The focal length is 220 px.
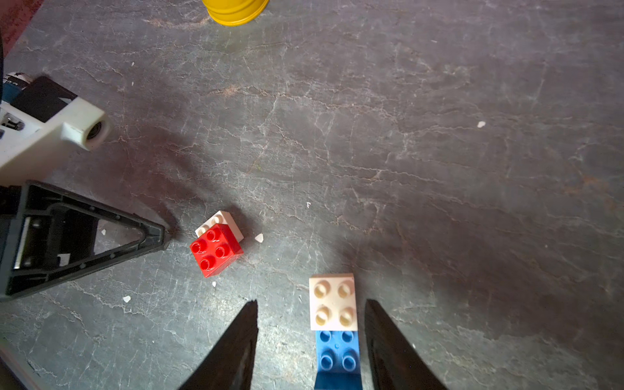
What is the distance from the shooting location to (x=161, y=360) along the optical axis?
21.8 cm

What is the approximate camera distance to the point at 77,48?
321 mm

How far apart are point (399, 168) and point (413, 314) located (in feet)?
0.404

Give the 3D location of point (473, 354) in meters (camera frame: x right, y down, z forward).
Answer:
(0.135, 0.125, 0.179)

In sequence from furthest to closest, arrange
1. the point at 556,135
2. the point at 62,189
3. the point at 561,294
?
1. the point at 556,135
2. the point at 561,294
3. the point at 62,189

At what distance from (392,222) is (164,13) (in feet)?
1.294

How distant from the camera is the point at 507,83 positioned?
0.705ft

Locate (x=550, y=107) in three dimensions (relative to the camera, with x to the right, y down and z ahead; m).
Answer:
(0.227, -0.072, 0.204)

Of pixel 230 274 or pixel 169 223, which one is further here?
pixel 169 223

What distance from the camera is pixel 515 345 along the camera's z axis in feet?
0.578

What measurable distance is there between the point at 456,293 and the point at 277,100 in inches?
9.85

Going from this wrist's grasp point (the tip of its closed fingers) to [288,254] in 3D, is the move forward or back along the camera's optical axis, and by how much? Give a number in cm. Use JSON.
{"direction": "forward", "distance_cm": 12.3}

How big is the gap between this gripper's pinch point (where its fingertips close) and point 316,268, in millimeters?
118

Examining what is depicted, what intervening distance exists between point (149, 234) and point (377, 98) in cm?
24.1

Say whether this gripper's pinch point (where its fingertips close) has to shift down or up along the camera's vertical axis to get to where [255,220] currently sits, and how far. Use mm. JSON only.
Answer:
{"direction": "up", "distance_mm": 22}

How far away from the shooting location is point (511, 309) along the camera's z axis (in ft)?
0.593

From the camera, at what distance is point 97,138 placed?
20.0 cm

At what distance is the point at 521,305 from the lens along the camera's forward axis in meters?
0.180

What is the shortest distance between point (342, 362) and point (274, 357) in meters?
0.078

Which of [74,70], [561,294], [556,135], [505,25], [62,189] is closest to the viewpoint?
[62,189]

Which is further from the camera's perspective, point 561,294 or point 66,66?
point 66,66

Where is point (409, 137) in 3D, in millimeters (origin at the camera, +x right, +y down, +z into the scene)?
(101, -50, 220)

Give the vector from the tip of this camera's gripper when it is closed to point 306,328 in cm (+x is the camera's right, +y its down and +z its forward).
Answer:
(-0.2, 6.8, 10.8)

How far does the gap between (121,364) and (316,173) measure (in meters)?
0.270

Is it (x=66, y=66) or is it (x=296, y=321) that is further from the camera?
(x=66, y=66)

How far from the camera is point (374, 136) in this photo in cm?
22.6

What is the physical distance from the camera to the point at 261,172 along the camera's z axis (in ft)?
0.783
